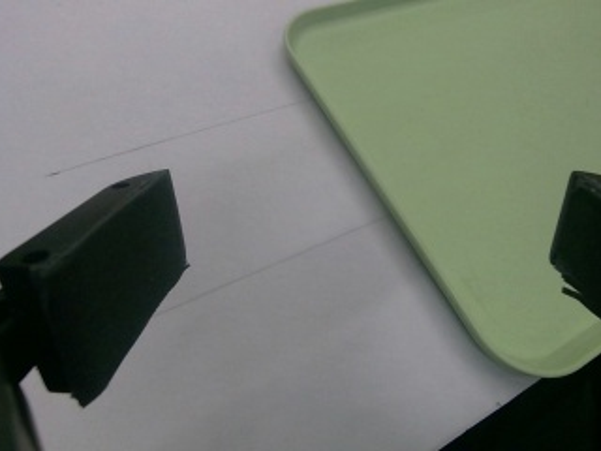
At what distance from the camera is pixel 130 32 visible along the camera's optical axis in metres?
0.266

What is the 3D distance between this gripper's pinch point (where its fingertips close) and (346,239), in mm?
102

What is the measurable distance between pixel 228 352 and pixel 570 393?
6.18 inches

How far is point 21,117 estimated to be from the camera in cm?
22.8

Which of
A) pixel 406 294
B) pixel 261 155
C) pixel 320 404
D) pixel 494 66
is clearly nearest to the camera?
pixel 320 404

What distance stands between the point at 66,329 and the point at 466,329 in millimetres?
173

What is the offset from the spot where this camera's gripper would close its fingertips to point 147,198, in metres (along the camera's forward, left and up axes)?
(-0.023, 0.045, 0.001)

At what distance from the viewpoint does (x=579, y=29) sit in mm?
309

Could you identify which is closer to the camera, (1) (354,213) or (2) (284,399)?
(2) (284,399)

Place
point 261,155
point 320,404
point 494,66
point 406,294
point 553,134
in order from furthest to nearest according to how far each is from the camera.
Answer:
point 494,66
point 553,134
point 261,155
point 406,294
point 320,404

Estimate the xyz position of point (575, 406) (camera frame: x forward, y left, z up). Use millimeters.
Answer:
(174, -126, -83)

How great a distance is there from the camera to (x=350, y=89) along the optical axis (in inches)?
10.10

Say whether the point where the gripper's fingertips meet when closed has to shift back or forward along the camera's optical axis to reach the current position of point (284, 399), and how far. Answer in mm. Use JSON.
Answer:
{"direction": "forward", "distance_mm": 64}

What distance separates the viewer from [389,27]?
0.288 meters

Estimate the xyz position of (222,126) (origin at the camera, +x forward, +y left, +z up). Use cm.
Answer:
(23.6, 4.3, 5.6)

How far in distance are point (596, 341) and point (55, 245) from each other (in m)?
0.223

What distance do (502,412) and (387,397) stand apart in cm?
5.2

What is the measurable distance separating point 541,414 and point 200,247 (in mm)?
175

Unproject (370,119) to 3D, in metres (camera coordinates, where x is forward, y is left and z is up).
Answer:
(0.246, -0.043, 0.065)

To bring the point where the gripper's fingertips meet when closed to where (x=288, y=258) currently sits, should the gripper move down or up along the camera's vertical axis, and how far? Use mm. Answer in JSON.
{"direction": "down", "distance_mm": 21}

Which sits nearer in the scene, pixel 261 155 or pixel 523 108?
pixel 261 155

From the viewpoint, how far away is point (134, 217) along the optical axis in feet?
0.264

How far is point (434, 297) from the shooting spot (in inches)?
7.73

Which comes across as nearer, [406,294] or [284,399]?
[284,399]

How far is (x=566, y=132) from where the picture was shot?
0.254 metres

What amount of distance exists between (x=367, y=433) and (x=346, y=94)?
0.189m

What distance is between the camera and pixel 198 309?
18.6 centimetres
